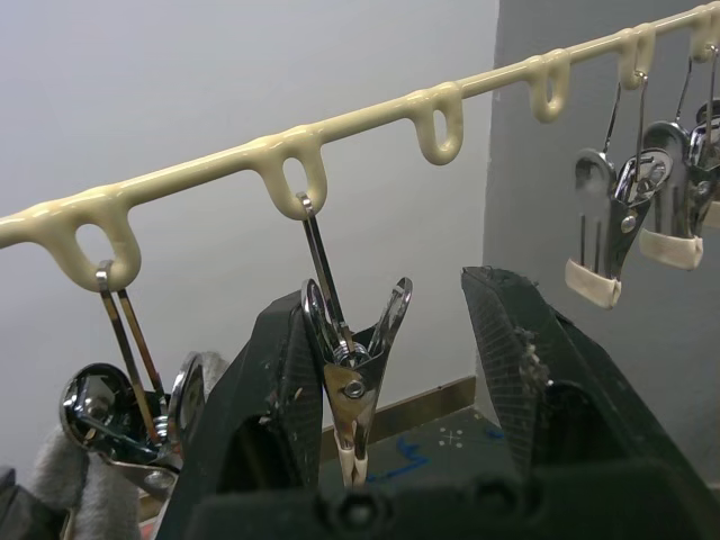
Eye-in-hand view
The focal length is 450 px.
### The metal clip @ column 350, row 366 from the point at column 285, row 360, distance?
A. 2.6 centimetres
B. 6.5 centimetres
C. 4.1 centimetres
A

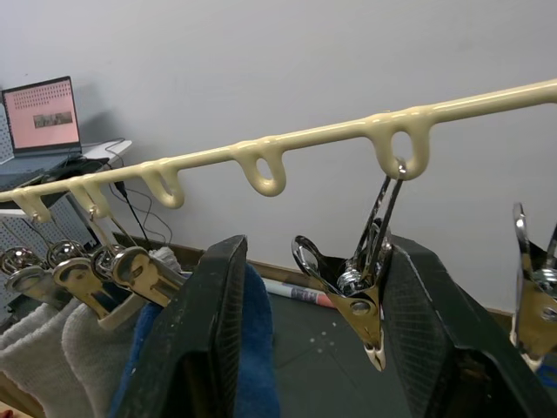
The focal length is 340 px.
### The empty clip @ column 362, row 278 from the point at column 431, row 326, distance?
A. 0.7 centimetres
B. 1.8 centimetres
C. 1.2 centimetres
D. 2.9 centimetres
D

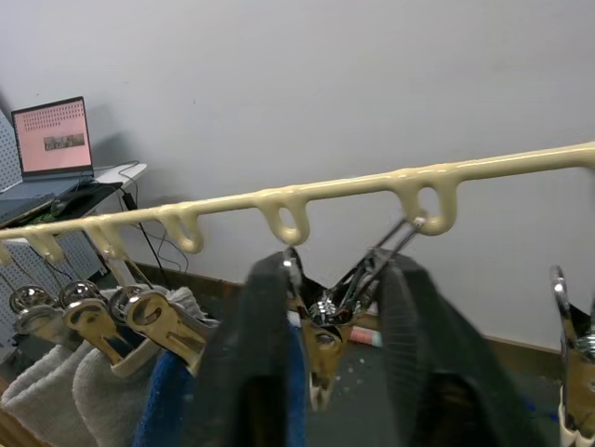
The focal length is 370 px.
### The point at column 24, row 115 from the bare metal clip @ column 320, row 311, distance?
A. 140.7 centimetres
B. 66.5 centimetres
A

